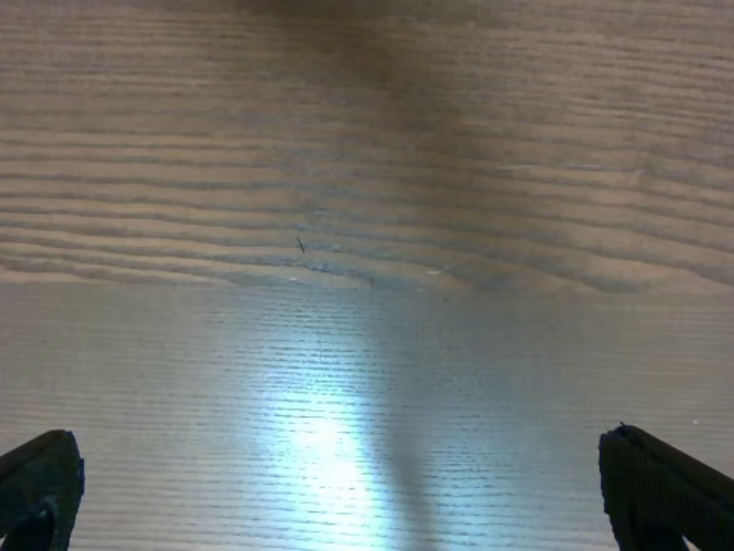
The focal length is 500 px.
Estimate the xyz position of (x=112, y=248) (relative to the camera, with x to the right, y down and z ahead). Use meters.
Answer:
(-0.142, -0.015, 0.275)

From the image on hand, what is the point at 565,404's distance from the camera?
1.010 feet

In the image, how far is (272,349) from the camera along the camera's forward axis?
0.290 metres

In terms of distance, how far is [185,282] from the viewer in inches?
11.03

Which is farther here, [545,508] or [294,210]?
[545,508]

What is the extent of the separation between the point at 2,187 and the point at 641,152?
0.356m

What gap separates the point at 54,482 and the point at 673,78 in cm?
33.1

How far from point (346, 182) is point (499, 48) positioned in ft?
0.361

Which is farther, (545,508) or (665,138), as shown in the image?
(545,508)

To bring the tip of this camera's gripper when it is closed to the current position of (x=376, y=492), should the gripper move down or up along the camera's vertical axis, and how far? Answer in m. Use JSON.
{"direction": "down", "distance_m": 0.102}

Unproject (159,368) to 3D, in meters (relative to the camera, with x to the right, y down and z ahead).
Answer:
(-0.121, 0.054, 0.288)

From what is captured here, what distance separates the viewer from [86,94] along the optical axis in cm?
26.0

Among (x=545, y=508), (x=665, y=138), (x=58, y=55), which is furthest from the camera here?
(x=545, y=508)

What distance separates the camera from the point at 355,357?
294mm

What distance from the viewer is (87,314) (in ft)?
0.919

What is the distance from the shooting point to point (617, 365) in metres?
0.305

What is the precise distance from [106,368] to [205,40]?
0.192 m

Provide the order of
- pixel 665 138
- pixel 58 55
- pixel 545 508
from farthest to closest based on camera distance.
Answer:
1. pixel 545 508
2. pixel 665 138
3. pixel 58 55

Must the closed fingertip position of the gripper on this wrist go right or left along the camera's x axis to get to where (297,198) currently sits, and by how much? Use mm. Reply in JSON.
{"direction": "left", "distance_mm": 37}

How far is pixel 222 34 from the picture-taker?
259mm

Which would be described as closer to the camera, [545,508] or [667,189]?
[667,189]

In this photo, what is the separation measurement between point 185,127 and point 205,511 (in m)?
0.230

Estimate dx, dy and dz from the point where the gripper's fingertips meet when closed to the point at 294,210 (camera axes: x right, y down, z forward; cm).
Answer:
(-3.8, -7.0, 18.2)

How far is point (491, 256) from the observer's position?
28.8cm

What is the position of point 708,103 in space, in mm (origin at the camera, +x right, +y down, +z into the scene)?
(193, -97, 281)

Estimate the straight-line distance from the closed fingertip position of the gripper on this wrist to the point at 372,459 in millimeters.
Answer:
226

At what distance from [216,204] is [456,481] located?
0.222 metres
